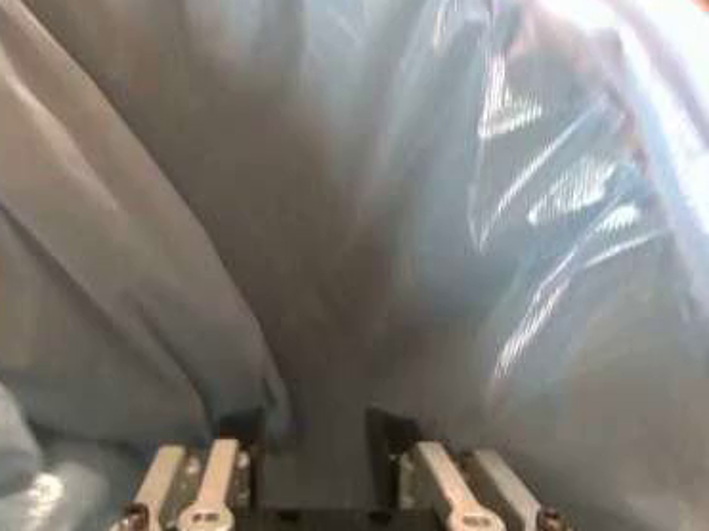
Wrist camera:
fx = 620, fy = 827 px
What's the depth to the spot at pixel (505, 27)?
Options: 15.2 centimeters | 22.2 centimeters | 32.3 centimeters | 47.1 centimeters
15.2 centimeters
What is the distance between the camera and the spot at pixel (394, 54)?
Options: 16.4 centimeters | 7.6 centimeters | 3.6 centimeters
16.4 centimeters
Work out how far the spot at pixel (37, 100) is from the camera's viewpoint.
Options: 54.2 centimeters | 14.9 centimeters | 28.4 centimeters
14.9 centimeters
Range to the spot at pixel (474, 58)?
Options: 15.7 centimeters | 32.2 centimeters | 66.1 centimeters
15.7 centimeters
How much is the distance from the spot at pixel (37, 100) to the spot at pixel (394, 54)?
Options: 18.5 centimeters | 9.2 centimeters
9.2 centimeters
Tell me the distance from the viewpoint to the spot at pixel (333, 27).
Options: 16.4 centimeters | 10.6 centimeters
16.4 centimeters
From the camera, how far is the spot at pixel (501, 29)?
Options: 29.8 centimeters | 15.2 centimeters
15.2 centimeters
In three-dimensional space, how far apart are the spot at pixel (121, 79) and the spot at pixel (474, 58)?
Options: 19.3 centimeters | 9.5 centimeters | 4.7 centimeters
9.5 centimeters
